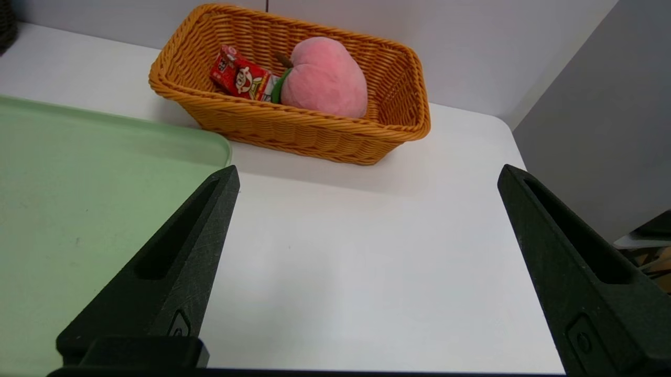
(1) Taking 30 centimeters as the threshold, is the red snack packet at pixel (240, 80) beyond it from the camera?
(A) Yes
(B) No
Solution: (A) Yes
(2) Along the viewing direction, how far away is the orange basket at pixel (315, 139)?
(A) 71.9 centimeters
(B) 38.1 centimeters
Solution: (B) 38.1 centimeters
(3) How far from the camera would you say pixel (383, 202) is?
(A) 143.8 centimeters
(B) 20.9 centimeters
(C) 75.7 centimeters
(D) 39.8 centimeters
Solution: (D) 39.8 centimeters
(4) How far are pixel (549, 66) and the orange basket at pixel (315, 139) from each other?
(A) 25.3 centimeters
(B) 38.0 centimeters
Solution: (B) 38.0 centimeters
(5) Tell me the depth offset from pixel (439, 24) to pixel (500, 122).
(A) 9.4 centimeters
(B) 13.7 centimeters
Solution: (A) 9.4 centimeters
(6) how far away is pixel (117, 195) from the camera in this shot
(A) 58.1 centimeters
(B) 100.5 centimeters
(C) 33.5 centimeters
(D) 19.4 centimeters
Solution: (C) 33.5 centimeters
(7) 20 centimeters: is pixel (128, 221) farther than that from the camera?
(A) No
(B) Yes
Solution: (B) Yes
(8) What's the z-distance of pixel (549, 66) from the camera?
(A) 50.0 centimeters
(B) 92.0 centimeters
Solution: (A) 50.0 centimeters
